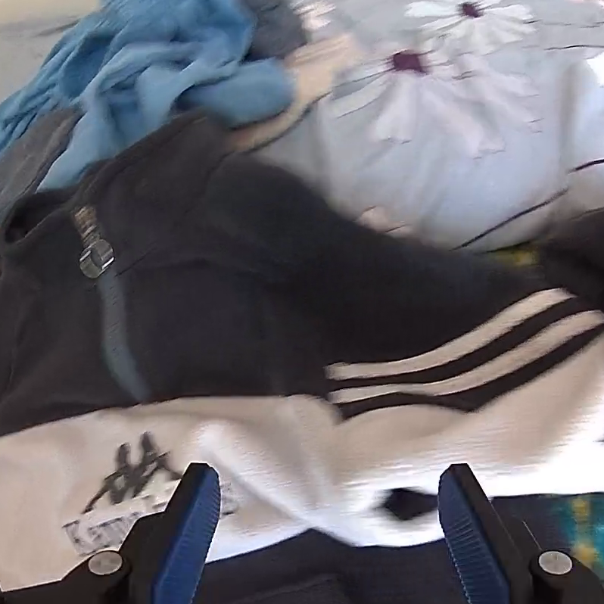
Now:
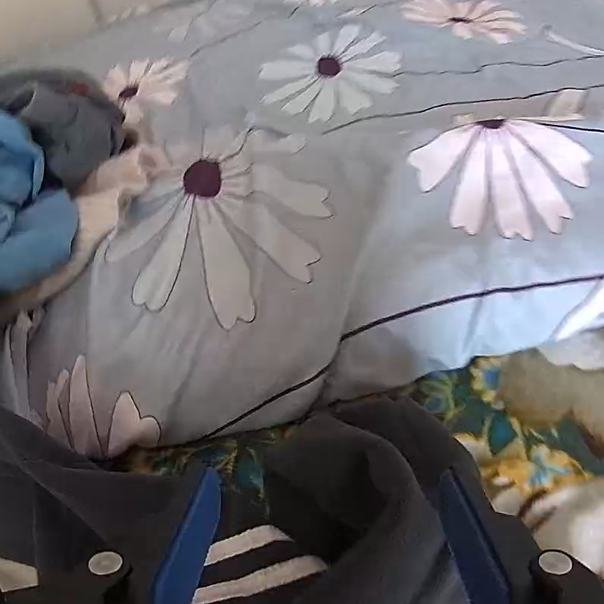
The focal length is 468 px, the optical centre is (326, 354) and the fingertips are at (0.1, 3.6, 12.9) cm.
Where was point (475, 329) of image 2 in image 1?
out of view
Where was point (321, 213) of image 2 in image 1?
[528, 92]
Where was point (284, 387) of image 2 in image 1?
[529, 206]
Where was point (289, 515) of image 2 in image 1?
[571, 281]
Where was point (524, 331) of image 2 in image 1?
out of view
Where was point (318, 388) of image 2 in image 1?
[553, 210]
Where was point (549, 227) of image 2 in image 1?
out of view
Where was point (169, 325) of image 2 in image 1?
[418, 154]
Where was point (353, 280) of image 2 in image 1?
[571, 133]
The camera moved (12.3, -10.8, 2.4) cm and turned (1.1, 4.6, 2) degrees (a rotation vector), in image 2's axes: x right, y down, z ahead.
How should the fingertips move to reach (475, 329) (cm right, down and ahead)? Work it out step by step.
In image 1: out of view, so can't triangulate
Depth ~ 24.0 cm
Right of the camera ~ 7.9 cm
Down from the camera ~ -1.3 cm
From the fingertips = (right, down, depth) - fingertips = (7.9, -1.3, 24.0) - (0.1, 3.6, 12.9) = (7.8, -4.9, 11.1) cm
Between the fingers? no
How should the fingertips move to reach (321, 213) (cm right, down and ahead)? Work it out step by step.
In image 1: (528, 92)
Lens distortion: too large to triangulate
Depth ~ 27.3 cm
Right of the camera ~ -0.3 cm
Down from the camera ~ -8.5 cm
From the fingertips = (right, down, depth) - fingertips = (-0.3, -8.5, 27.3) - (0.1, 3.6, 12.9) = (-0.4, -12.1, 14.4) cm
Between the fingers? no
